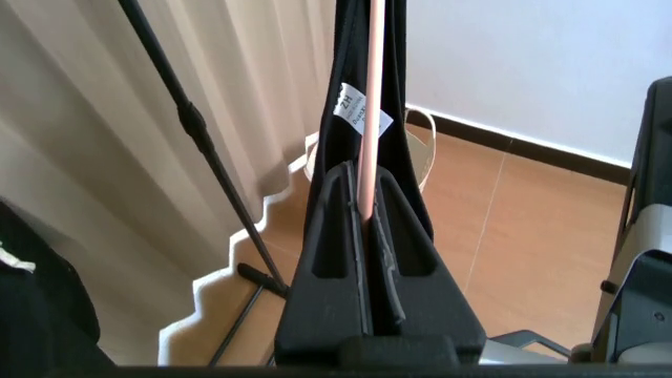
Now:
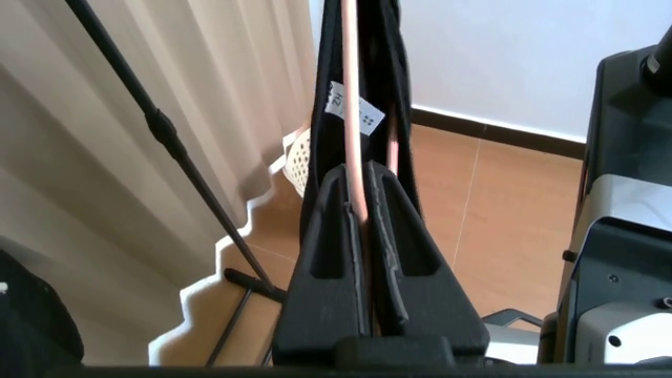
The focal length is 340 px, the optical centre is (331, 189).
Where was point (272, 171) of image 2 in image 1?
[291, 169]
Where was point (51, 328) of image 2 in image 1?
[72, 309]
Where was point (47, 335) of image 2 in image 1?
[68, 316]
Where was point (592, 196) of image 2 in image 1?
[639, 226]
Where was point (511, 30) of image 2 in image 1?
[547, 44]
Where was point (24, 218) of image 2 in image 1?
[53, 200]
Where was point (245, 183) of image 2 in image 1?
[263, 179]
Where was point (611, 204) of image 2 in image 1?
[660, 236]
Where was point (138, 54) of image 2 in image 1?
[172, 46]
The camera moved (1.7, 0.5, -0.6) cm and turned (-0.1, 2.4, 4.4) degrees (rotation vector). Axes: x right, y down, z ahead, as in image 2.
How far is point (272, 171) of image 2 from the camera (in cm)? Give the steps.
Same point in image 1: (291, 169)
Lens distortion: small
With the camera's turn undone = (291, 169) rotated by (0.1, -2.4, -4.4) degrees = (275, 172)
Disparity in x = 275 - 272 = 3 px, too small to triangulate
Depth: about 143.7 cm
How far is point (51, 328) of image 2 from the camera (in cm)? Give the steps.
Same point in image 1: (72, 309)
Lens distortion: small
With the camera's turn undone = (72, 309) rotated by (0.1, -2.4, -4.4) degrees = (59, 333)
Disparity in x = 59 - 51 = 8 px, too small to triangulate
Depth: about 48.8 cm
